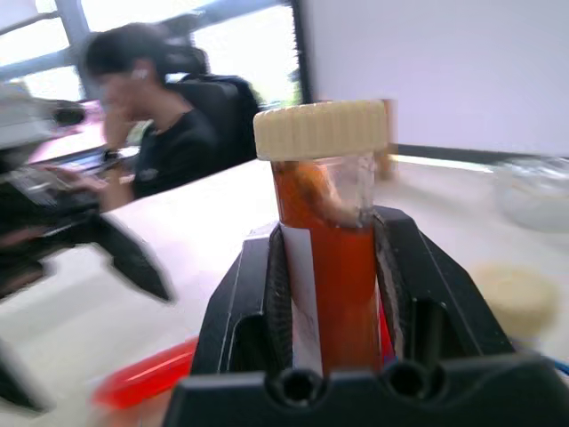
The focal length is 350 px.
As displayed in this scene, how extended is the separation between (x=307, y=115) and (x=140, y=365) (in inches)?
9.10

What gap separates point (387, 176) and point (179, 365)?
47.7cm

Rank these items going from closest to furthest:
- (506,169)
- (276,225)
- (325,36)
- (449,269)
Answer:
1. (449,269)
2. (276,225)
3. (506,169)
4. (325,36)

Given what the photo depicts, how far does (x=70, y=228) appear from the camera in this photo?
8.12 inches

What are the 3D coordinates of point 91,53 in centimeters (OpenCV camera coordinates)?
(-47.9, -40.6, 88.5)

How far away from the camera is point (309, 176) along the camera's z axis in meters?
0.079

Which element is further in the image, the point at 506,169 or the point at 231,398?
the point at 506,169

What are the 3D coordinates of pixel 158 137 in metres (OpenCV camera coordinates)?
(-0.345, -0.216, 1.001)

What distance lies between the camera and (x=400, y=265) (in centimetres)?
7.0

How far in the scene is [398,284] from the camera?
69 mm

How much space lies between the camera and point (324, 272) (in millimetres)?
84

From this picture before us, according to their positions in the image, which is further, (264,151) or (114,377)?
(114,377)

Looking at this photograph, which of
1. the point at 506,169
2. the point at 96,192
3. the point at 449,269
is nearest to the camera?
the point at 449,269

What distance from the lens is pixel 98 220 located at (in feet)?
0.711

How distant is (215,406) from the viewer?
0.053 metres

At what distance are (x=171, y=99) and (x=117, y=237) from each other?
0.897m

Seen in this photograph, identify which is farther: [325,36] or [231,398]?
[325,36]

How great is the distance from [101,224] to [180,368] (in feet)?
0.368

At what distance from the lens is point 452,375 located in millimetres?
53

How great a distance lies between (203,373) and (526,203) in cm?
44.0

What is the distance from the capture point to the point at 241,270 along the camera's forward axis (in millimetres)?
76

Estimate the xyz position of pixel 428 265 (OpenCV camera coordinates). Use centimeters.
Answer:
(2.9, 1.0, 6.9)

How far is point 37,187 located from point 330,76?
773 millimetres
